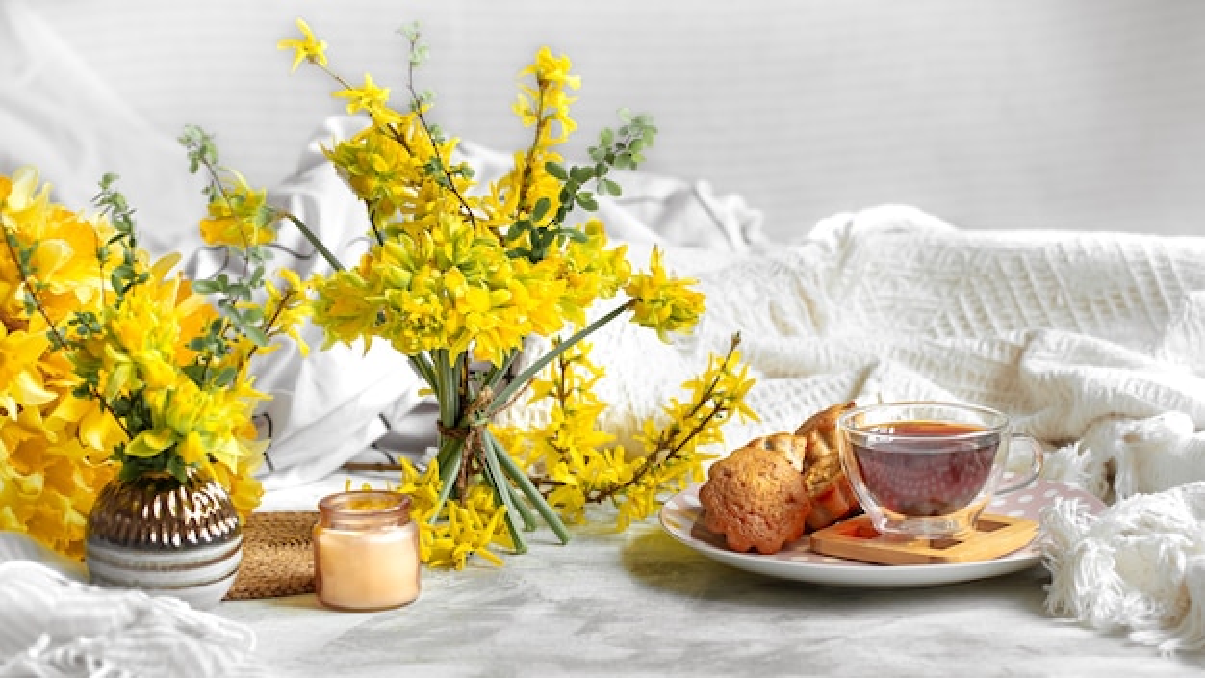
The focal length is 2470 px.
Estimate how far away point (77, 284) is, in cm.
141.9
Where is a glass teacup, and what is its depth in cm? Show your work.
Position in the image: (930, 465)
Endpoints: (842, 465), (1040, 465)
Size in the image = 1040 - 842 = 198 px
Physical size ≈ 11.8 cm
Distance from the camera = focal length * physical size / size in the image = 2470 * 11.8 / 198 = 147.2 cm
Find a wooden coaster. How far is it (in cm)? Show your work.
Position in the image: (924, 549)
Endpoints: (813, 546), (1032, 540)
Size in the image = sqrt((1032 - 813)^2 + (546 - 540)^2) = 219 px
Physical size ≈ 13.1 cm
Distance from the camera = focal length * physical size / size in the image = 2470 * 13.1 / 219 = 147.7 cm
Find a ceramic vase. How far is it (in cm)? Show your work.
Position in the image: (166, 538)
Endpoints: (89, 526), (241, 549)
Size in the image = sqrt((241 - 89)^2 + (549 - 526)^2) = 154 px
Physical size ≈ 8.6 cm
Distance from the camera = focal length * physical size / size in the image = 2470 * 8.6 / 154 = 137.9 cm
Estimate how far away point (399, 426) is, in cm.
189.4
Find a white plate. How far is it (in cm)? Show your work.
Position in the image: (872, 573)
Endpoints: (676, 538), (1103, 507)
Size in the image = sqrt((1103 - 676)^2 + (538 - 507)^2) = 428 px
Physical size ≈ 25.2 cm
Distance from the camera = focal length * physical size / size in the image = 2470 * 25.2 / 428 = 145.4 cm
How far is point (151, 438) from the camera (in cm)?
133.1
